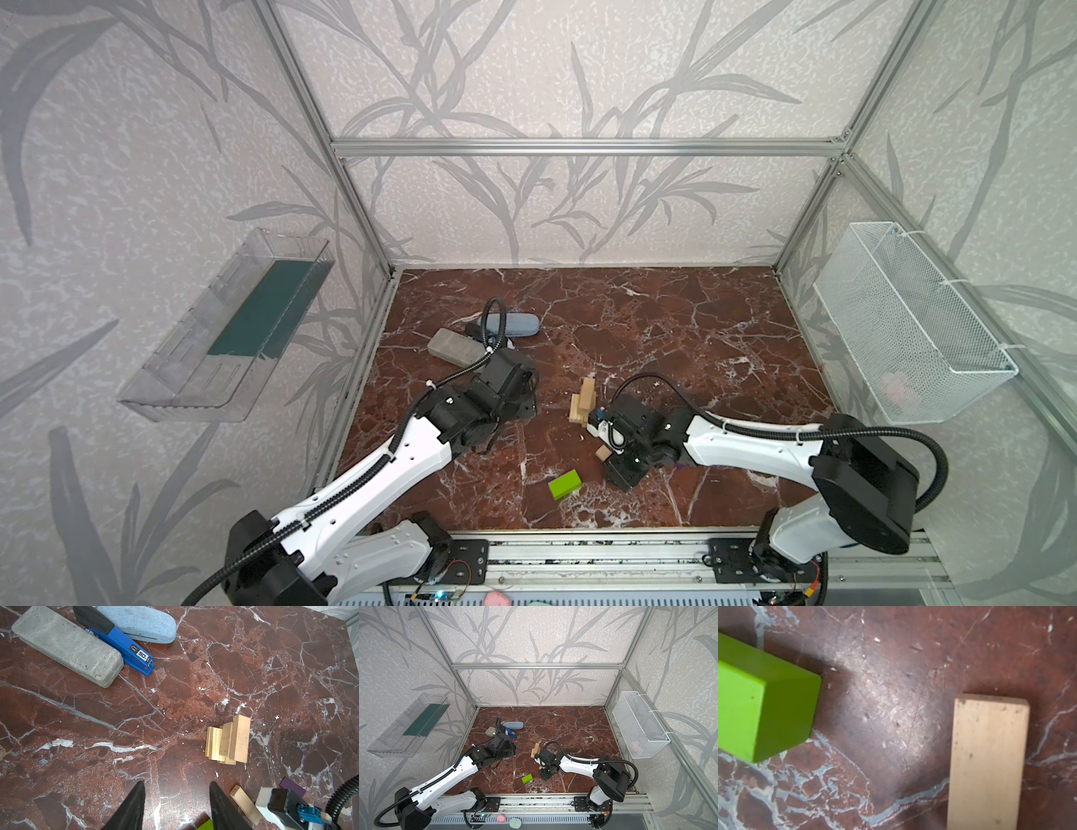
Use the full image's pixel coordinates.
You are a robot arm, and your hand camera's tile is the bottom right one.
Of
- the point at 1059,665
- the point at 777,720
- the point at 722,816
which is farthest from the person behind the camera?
the point at 722,816

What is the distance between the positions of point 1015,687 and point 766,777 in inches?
4.93

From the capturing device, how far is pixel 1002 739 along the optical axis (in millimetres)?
82

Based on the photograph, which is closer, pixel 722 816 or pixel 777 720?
pixel 777 720

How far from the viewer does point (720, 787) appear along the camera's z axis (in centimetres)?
15.6

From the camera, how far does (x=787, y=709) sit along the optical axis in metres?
0.11

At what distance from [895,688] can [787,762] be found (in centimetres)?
6.6

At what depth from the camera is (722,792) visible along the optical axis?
6.14 inches

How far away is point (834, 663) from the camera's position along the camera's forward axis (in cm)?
11.6

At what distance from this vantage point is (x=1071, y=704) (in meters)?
0.08

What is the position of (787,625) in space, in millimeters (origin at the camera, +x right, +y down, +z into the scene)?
(-47, -38, 120)

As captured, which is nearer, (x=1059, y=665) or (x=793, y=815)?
(x=1059, y=665)

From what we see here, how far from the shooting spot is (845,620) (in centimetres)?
11.0

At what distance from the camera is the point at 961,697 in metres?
0.09

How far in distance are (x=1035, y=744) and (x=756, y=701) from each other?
100mm

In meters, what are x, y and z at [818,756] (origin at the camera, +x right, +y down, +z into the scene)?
(-0.035, 0.016, 0.129)
